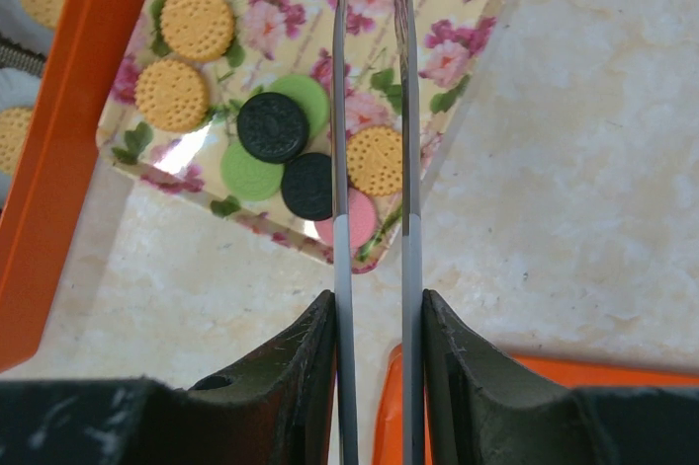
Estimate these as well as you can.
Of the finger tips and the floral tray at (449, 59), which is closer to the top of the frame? the floral tray at (449, 59)
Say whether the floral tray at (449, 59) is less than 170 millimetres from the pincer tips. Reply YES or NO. NO
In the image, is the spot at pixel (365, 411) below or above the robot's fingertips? below
